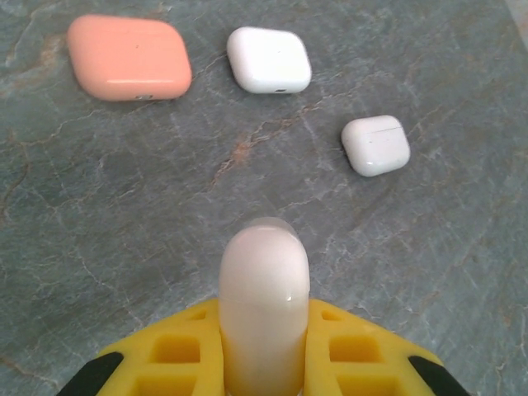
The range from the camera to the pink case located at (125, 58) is 16.3 cm.
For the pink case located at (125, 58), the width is 5.9 cm.
